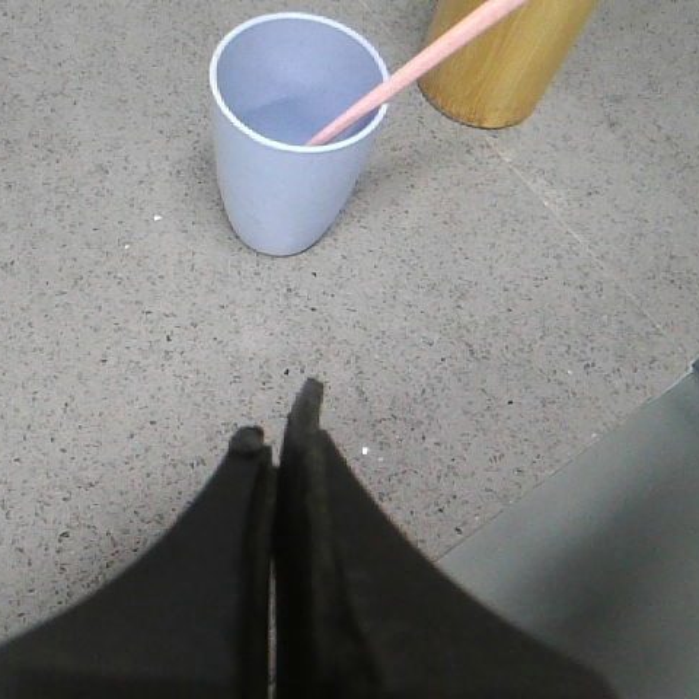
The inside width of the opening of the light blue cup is 7.3 cm.
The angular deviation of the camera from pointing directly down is 27°.
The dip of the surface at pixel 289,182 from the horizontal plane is 82°.
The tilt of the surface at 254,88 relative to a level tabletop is 90°.
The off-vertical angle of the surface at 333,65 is 5°.
